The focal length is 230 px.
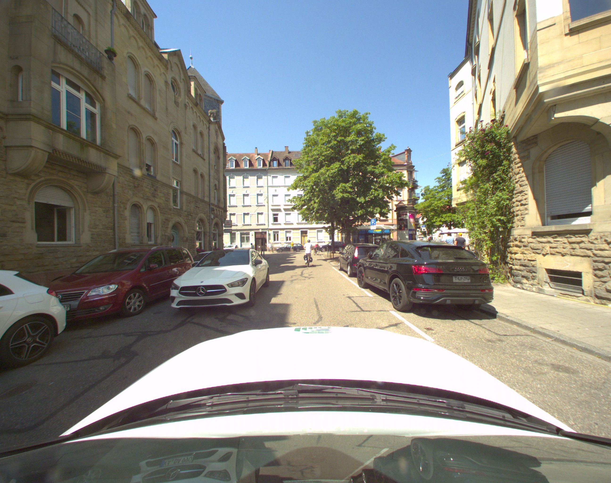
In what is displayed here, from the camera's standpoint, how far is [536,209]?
6.35 m

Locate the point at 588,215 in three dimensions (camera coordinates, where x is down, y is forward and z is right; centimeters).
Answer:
(-54, 517, 629)

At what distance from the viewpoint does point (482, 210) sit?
7.92 m

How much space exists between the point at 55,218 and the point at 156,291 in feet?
21.9

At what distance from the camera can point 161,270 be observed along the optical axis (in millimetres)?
6418

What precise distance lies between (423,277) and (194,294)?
15.7ft

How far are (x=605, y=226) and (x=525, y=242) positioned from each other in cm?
179

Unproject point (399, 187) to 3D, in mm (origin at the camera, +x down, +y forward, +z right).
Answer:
(-3581, 15656, 6174)

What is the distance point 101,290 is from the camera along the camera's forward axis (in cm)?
485

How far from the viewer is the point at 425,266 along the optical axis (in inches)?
185

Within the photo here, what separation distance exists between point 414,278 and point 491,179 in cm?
568

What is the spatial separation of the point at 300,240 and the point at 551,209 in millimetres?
38464

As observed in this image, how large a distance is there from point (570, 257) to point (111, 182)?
15.3 metres

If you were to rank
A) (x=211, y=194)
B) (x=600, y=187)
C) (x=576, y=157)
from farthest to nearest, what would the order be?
(x=211, y=194), (x=576, y=157), (x=600, y=187)

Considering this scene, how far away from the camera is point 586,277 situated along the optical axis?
17.1ft

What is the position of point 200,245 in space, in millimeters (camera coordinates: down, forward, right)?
(476, 20316, -9701)

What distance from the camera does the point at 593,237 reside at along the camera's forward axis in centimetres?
506

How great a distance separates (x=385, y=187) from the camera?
15097 millimetres

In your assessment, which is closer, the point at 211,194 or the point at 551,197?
the point at 551,197

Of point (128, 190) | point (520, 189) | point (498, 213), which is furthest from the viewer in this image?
point (128, 190)

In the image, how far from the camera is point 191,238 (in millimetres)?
17687

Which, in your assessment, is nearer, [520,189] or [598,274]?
[598,274]

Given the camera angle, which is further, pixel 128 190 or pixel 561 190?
pixel 128 190
